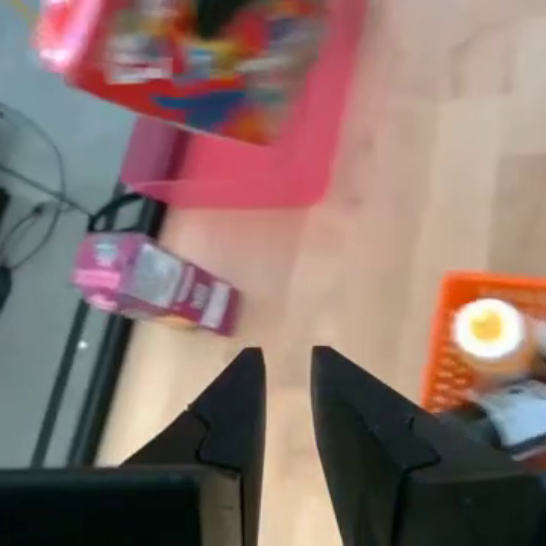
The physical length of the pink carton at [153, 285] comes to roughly 0.134 m.
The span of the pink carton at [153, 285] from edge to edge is 0.050 m.
